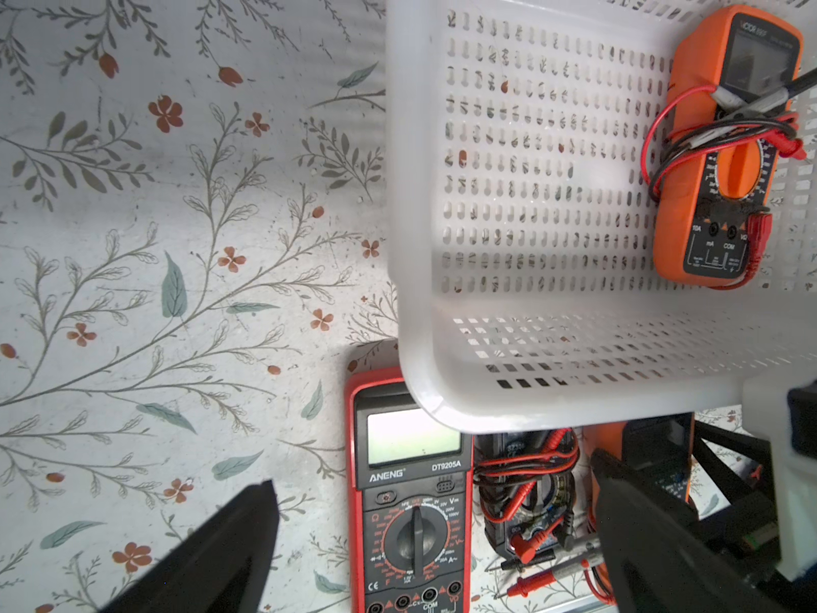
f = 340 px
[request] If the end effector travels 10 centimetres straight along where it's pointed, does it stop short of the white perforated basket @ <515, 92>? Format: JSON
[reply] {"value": true}
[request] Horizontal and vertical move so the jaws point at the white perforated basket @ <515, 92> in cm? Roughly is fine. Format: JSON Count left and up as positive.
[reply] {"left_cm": -6, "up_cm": 10}
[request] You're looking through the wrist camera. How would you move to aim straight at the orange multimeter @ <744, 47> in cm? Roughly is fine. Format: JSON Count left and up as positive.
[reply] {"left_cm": -21, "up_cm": 13}
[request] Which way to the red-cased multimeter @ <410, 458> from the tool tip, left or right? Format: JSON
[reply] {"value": "left"}
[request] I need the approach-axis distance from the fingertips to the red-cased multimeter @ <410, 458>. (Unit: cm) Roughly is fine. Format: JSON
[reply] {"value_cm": 10}
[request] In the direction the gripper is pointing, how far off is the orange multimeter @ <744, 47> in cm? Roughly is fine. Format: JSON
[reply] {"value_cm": 22}
